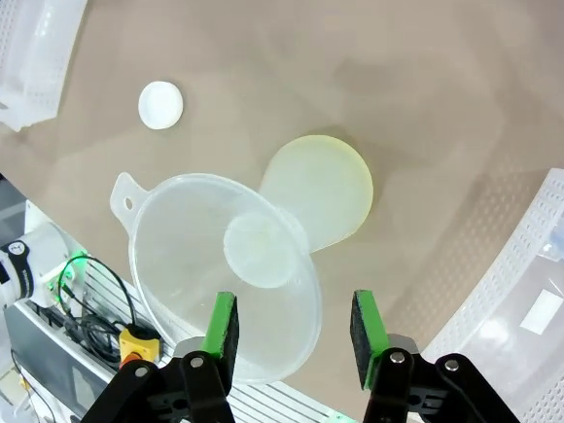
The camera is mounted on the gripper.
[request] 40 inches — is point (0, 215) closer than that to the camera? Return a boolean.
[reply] False
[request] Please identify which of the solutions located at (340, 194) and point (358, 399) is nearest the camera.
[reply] The solutions located at (340, 194)
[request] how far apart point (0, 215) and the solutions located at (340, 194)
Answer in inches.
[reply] 105.1 inches
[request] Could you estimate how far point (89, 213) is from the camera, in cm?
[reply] 44.7 centimeters
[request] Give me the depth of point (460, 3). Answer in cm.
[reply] 25.6 centimeters
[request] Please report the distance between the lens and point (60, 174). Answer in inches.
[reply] 17.7 inches
